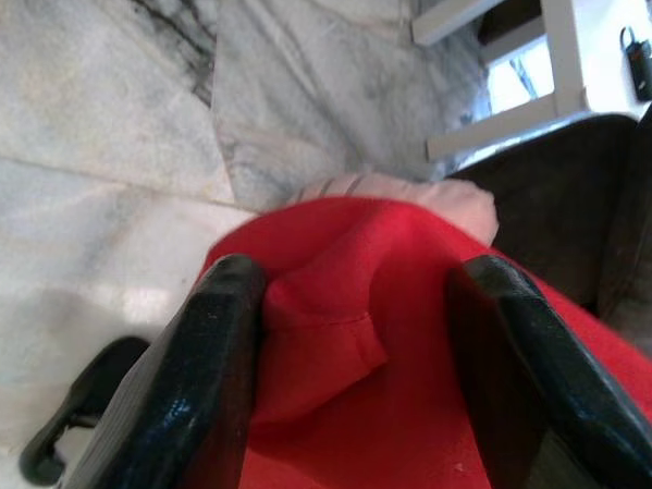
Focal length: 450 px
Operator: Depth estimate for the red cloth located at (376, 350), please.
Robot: 83 millimeters
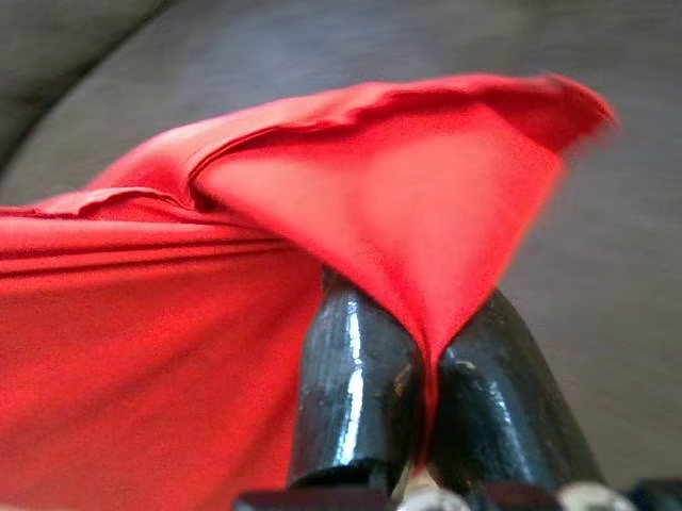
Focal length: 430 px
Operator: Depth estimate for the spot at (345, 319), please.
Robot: 59 millimeters
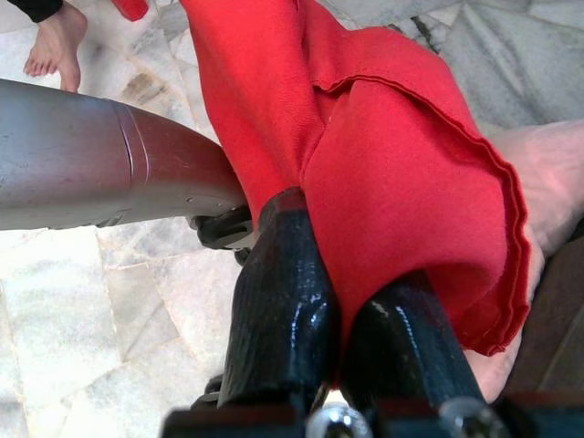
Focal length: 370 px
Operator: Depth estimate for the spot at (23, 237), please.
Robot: 934 millimeters
